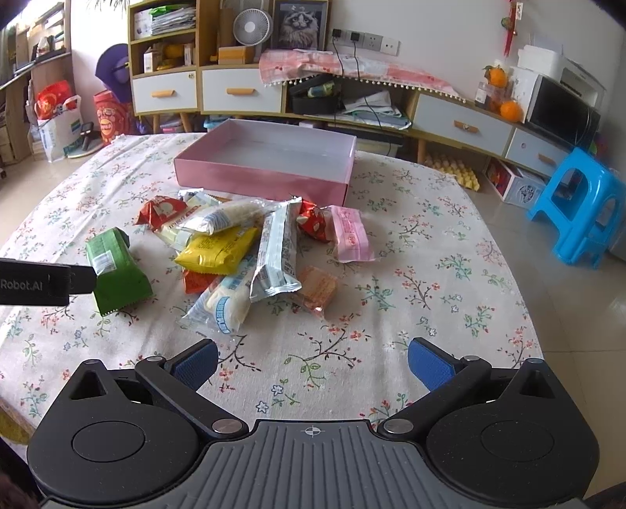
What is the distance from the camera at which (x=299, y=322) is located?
0.827 ft

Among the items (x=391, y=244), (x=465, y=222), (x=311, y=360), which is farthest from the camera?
(x=465, y=222)

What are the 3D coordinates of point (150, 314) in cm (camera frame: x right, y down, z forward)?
(-14.7, 4.0, 23.3)

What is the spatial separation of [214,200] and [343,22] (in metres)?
1.243

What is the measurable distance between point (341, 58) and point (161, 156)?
89.1 centimetres

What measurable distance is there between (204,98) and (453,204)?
112.5 cm

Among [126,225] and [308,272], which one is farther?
[126,225]

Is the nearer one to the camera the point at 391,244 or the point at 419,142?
the point at 391,244

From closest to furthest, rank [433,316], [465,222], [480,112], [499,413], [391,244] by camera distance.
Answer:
[499,413]
[433,316]
[391,244]
[465,222]
[480,112]

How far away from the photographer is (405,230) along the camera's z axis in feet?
1.208

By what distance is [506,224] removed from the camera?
1043 millimetres

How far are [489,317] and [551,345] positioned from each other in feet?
2.172

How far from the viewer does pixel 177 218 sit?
0.971ft

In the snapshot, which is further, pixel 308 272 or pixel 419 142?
pixel 419 142

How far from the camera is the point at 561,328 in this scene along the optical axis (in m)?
0.685

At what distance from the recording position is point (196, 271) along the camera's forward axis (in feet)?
0.860

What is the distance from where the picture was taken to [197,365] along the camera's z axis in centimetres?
10.2

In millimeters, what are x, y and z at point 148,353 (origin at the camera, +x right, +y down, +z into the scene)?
(-137, 69, 206)

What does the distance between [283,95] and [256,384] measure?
1141mm

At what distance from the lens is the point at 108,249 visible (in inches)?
9.05

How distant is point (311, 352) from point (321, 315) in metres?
0.037

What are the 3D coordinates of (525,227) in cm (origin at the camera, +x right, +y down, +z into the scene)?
(95.2, -19.3, 105.4)

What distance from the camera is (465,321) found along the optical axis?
268mm
